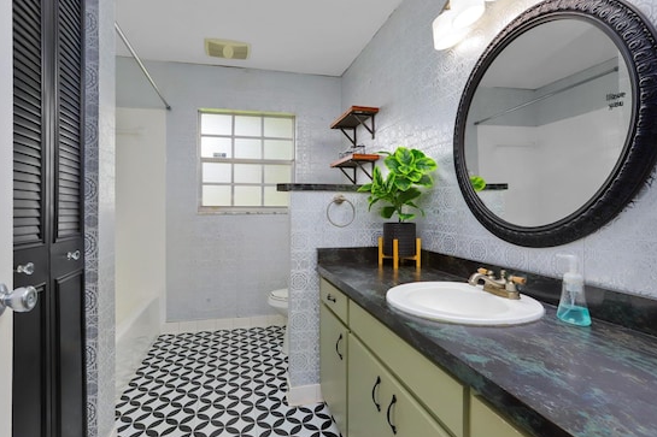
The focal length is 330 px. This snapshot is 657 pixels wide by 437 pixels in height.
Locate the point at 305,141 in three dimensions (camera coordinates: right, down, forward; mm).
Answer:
(-231, -764, 3253)

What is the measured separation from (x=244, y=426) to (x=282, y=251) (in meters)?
1.66

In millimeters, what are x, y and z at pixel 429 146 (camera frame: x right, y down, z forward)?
(551, -397, 1817)

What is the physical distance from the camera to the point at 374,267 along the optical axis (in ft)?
5.74

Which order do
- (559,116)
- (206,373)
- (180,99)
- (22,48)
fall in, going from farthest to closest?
(180,99) > (206,373) > (559,116) > (22,48)

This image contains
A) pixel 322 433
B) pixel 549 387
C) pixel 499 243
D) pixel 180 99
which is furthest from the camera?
pixel 180 99

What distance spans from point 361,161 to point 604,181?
5.77ft

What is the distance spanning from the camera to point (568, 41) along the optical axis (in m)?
1.05

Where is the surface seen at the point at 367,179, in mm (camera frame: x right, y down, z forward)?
(311, -318, 2716)

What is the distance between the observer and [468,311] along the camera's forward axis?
1.24 metres

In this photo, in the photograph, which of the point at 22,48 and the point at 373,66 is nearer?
the point at 22,48

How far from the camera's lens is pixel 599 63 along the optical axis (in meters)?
0.96

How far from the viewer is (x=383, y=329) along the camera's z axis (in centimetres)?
109

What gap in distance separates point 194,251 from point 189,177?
0.67 metres

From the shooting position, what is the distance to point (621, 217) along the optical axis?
923 mm

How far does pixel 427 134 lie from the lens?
6.03 ft

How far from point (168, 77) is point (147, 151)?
2.27 feet

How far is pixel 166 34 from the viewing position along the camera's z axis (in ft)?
8.10

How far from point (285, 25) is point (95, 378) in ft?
7.83

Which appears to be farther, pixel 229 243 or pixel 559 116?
pixel 229 243

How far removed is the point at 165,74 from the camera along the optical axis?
115 inches

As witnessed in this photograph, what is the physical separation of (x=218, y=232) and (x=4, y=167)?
2520 mm
